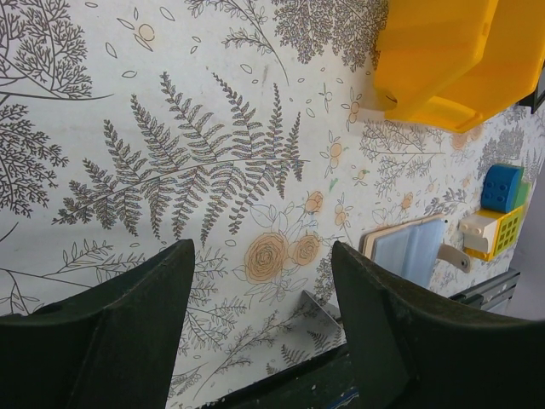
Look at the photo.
the spot at pixel column 37, row 162 vs the spot at pixel column 251, row 145 nearer camera: the spot at pixel column 37, row 162
the spot at pixel column 450, row 197–the spot at pixel column 232, row 267 distance: 31 cm
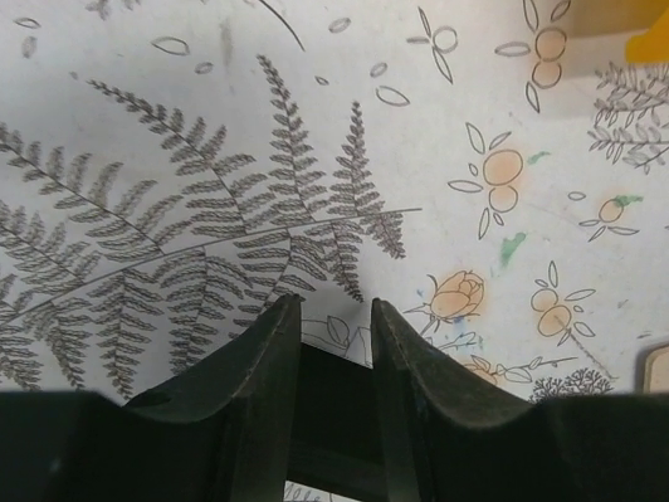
the spot at pixel column 537, row 365 vs the spot at pixel column 394, row 49 nearer camera: the spot at pixel column 394, row 49
the spot at pixel column 537, row 365–the spot at pixel column 562, row 278 distance: 3 cm
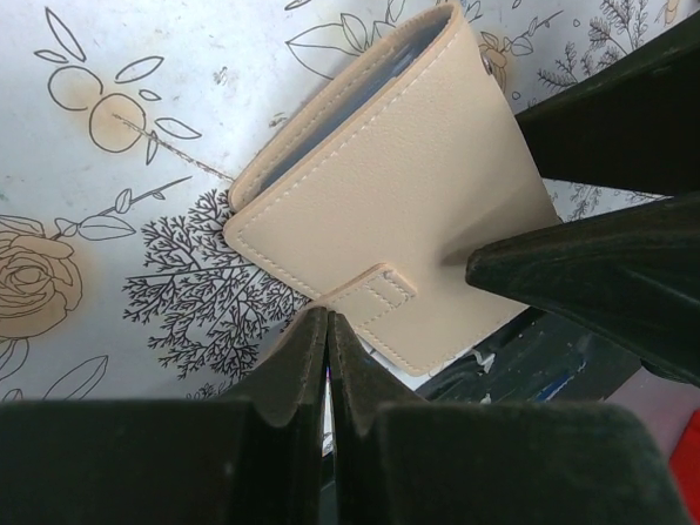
the spot at pixel column 0, row 336 vs the spot at pixel column 614, row 345 nearer camera: the spot at pixel column 0, row 336
the spot at pixel column 652, row 64–the spot at pixel column 170, row 109 distance: 13 cm
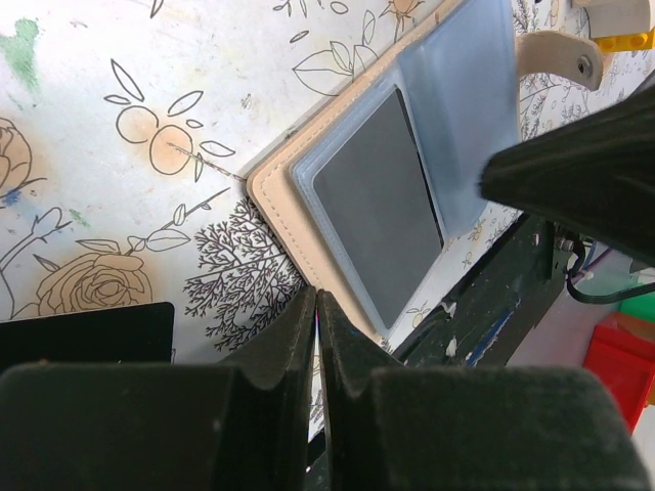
the spot at pixel column 107, row 310 vs the spot at pixel column 533, row 121 nearer camera: the spot at pixel column 107, row 310
the spot at pixel column 540, row 251–the spot at pixel column 144, row 182 distance: 31 cm
